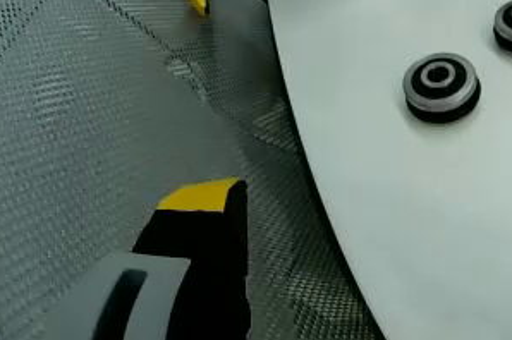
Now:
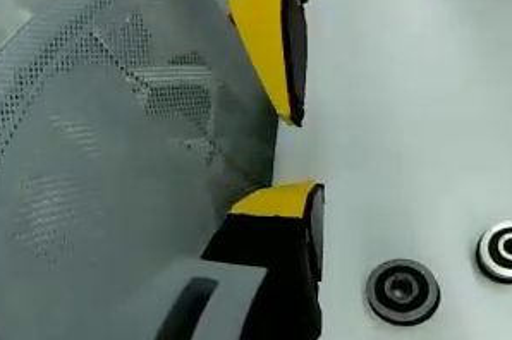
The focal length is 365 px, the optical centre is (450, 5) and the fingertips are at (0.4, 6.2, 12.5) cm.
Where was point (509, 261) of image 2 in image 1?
out of view
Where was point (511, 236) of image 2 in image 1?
out of view
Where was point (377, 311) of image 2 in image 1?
[418, 111]
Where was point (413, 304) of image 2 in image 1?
[454, 86]
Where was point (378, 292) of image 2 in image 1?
[416, 86]
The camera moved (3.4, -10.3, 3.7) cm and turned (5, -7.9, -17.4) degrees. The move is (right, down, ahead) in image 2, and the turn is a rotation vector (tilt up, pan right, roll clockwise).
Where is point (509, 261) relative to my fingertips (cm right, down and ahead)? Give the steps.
Same point in image 1: out of view, so can't triangulate
Depth ≈ 17.7 cm
Right of the camera ≈ 3.5 cm
Down from the camera ≈ 15.3 cm
Offset = (right, down, depth) − fingertips = (3.5, 15.3, 17.7) − (0.4, 6.2, 12.5) = (3.1, 9.1, 5.2) cm
Is that point where the fingertips would close? no
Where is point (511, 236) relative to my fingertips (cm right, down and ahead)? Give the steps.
Same point in image 1: out of view, so can't triangulate
Depth ≈ 19.1 cm
Right of the camera ≈ 3.8 cm
Down from the camera ≈ 14.3 cm
Offset = (right, down, depth) − fingertips = (3.8, 14.3, 19.1) − (0.4, 6.2, 12.5) = (3.4, 8.1, 6.6) cm
Is that point where the fingertips would close? no
